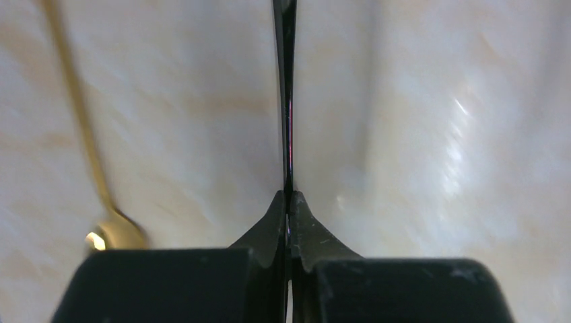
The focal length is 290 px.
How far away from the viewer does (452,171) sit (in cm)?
13.8

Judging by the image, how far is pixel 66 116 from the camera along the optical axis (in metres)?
0.14

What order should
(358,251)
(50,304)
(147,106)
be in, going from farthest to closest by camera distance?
(50,304) → (358,251) → (147,106)

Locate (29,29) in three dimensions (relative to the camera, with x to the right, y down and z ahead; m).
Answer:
(-0.118, -0.060, 0.130)

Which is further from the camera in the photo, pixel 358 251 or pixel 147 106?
pixel 358 251

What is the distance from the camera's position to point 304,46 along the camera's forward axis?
0.403 feet

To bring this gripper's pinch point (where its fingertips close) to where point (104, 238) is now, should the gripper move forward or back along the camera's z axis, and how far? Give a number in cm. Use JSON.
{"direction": "forward", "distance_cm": 2.1}

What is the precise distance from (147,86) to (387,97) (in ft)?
0.36

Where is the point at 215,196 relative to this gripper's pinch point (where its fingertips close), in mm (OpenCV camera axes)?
(-40, -1, 5)

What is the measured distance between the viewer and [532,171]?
0.443ft

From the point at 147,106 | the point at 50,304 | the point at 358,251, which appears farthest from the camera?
the point at 50,304

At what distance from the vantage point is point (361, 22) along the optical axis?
11.8cm

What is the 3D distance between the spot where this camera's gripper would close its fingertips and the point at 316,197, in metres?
0.01

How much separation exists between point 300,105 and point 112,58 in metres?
0.09

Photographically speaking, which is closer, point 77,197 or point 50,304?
point 77,197

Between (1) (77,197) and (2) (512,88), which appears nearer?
(2) (512,88)

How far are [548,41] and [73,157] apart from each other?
22.6 cm

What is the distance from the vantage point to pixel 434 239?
0.15 metres

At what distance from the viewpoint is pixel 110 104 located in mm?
140

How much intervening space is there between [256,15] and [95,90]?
8.6cm

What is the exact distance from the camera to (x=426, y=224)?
150 mm

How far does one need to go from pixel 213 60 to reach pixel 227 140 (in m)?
0.04

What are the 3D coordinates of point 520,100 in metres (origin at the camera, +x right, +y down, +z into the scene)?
(0.099, -0.026, 0.124)

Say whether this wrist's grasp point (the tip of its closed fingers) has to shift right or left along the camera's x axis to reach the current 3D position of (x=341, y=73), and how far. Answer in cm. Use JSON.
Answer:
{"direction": "right", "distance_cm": 2.2}

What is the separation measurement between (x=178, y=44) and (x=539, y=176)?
17.7 centimetres

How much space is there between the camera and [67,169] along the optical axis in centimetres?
15.6

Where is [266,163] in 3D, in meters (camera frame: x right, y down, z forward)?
(-0.012, 0.001, 0.145)
